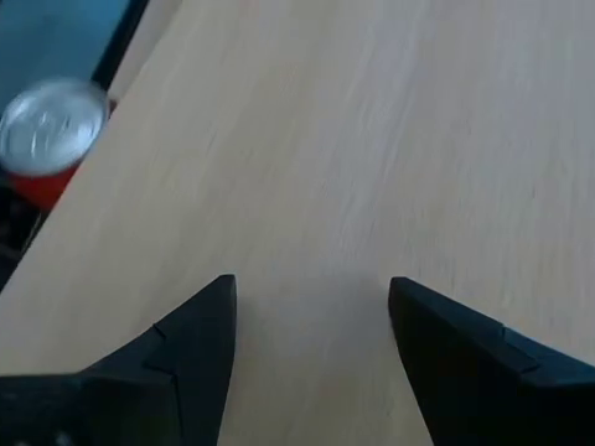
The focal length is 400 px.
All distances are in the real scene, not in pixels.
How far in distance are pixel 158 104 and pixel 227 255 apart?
0.064 m

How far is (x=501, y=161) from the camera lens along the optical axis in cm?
11.9

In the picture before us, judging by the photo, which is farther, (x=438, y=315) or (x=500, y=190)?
(x=500, y=190)

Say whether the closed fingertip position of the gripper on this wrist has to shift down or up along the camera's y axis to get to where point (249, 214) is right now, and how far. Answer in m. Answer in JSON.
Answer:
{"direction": "up", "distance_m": 0.021}

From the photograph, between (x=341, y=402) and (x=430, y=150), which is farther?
(x=430, y=150)

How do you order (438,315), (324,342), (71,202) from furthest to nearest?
(71,202), (324,342), (438,315)

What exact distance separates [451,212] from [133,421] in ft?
0.304

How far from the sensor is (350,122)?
5.09 inches

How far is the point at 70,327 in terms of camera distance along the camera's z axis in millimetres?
111

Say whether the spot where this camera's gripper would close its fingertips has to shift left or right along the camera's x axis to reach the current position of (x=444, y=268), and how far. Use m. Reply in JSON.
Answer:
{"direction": "right", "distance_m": 0.031}

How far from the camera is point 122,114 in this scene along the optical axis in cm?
14.0

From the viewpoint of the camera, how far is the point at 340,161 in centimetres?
12.4

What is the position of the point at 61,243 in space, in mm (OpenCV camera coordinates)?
(-73, 6, 122)

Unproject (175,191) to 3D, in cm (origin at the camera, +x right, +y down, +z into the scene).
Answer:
(-3.8, -1.0, 12.5)

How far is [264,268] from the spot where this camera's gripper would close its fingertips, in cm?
1.8

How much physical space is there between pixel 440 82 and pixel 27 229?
288mm

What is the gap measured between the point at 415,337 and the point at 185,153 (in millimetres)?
89

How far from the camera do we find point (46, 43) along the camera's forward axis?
0.370m

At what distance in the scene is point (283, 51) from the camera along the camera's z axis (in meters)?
0.144

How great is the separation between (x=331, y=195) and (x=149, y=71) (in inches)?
3.35

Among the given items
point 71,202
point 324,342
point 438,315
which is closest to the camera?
point 438,315

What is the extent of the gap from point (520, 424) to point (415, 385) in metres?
0.034

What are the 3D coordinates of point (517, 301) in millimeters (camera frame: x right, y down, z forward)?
(54, 20, 100)

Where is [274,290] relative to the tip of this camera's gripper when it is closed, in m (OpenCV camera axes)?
(-0.014, 0.000, 0.001)

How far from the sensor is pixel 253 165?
0.126 m

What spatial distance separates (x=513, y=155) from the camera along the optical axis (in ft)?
0.393

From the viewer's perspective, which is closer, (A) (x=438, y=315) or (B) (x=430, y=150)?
(A) (x=438, y=315)
